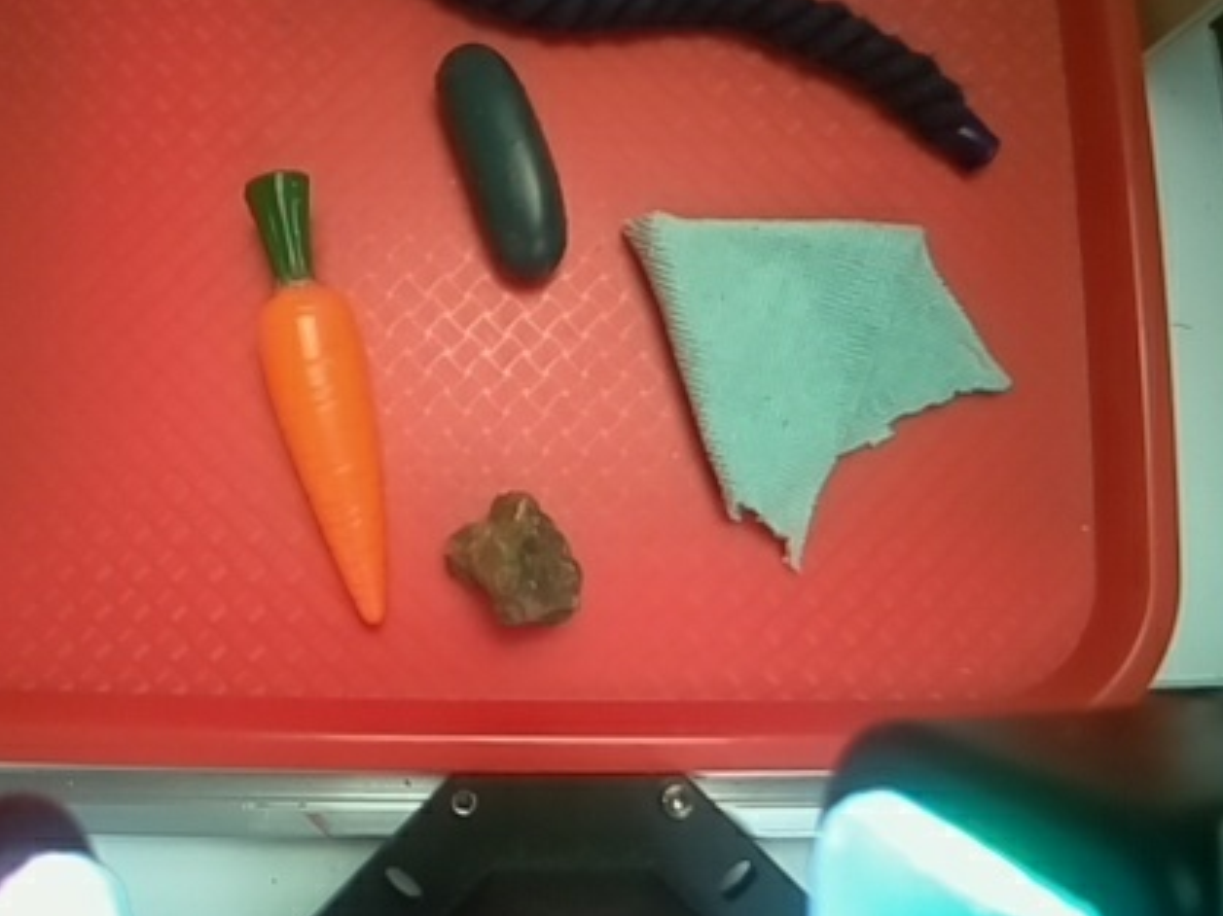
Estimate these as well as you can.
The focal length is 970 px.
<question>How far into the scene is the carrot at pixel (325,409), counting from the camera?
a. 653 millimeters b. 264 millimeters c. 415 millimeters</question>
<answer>b</answer>
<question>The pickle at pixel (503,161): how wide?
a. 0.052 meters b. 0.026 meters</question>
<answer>b</answer>
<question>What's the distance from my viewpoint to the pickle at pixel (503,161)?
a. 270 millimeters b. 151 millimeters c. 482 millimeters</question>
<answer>a</answer>
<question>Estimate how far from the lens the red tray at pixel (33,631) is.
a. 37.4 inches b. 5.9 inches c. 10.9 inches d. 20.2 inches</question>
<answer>c</answer>
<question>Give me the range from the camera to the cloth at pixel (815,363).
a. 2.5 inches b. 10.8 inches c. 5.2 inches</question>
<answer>b</answer>
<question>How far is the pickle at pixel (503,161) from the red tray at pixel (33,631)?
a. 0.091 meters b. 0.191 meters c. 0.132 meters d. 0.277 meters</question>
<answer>b</answer>
